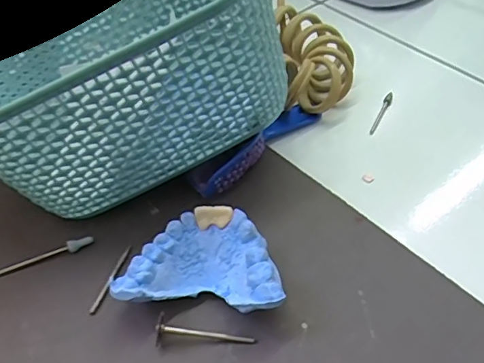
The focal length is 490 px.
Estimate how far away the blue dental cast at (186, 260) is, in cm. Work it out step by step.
Opposite edges: (111, 282), (285, 298)
Physical span ≈ 8.4 cm
Span in the image = sqrt((285 - 111)^2 + (298 - 282)^2) = 175 px
Depth = focal length * physical span / span in the image = 490 * 8.4 / 175 = 23.5 cm
